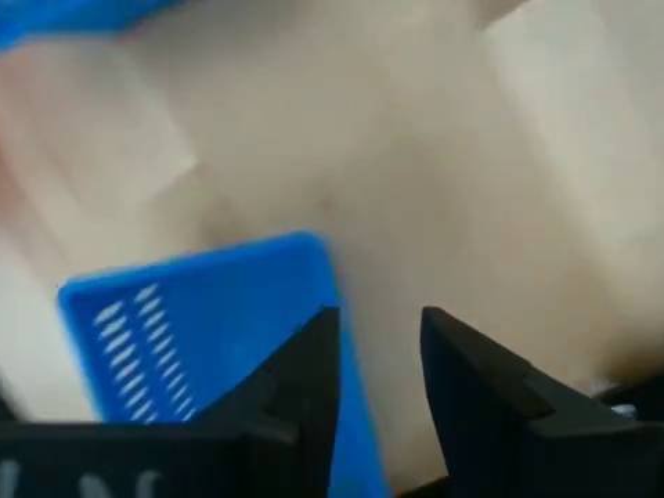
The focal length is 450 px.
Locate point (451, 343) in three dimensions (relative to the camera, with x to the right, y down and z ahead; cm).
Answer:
(2.2, 1.8, 8.2)

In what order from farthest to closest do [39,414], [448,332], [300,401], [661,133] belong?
[39,414] > [661,133] > [448,332] > [300,401]

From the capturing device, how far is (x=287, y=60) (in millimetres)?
207

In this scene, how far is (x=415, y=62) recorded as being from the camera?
0.197 meters

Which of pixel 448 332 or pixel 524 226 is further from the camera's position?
pixel 524 226

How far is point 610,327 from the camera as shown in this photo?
0.204 meters

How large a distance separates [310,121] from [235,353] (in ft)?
0.420

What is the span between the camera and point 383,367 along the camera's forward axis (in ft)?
0.754

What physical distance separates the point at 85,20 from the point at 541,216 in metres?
0.207

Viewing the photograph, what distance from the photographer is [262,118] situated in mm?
215

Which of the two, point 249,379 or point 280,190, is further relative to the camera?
point 280,190

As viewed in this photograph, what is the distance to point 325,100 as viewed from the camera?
20.7 centimetres

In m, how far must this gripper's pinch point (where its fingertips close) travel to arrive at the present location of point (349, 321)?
0.121

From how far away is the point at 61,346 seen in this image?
267mm

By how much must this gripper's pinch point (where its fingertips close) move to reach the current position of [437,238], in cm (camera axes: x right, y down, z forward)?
(3.6, -2.4, 10.2)

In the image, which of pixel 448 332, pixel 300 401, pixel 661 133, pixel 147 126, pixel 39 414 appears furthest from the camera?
pixel 39 414

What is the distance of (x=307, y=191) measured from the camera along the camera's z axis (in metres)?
0.218

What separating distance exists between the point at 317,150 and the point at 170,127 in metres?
0.075

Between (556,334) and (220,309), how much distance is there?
16.9 cm

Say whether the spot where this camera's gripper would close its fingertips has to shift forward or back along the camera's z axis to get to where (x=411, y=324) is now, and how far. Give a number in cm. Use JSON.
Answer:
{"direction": "forward", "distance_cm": 11.4}

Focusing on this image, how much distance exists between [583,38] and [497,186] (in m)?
0.069

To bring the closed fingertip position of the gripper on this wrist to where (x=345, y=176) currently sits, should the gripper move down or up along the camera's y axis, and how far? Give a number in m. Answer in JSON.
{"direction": "up", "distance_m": 0.053}

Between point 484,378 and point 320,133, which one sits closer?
point 484,378

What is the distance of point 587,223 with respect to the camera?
0.197 meters

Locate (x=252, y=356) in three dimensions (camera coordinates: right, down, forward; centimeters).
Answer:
(-4.3, 5.8, 24.2)

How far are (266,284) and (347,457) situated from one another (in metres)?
0.106

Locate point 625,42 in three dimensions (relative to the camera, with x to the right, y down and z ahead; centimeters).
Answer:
(12.2, -8.6, 18.0)
